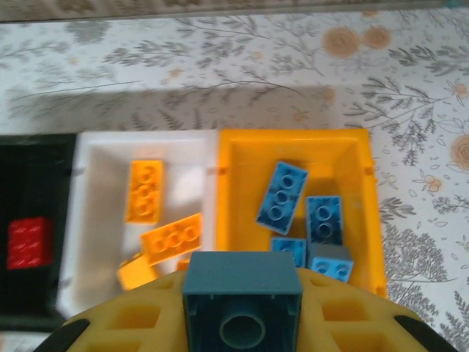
<question>the depth at the blue brick at 323,216?
Options: 11 in | 20 in | 38 in</question>
<answer>11 in</answer>
<question>What distance is the orange-yellow container at 334,155 from the camera at?
Options: 26 in | 16 in | 7 in | 10 in</question>
<answer>10 in</answer>
<question>Planning a pinch grasp: is the blue lego at 275,214 narrower than the 0.82 in finger gap?
Options: No | Yes</question>
<answer>No</answer>
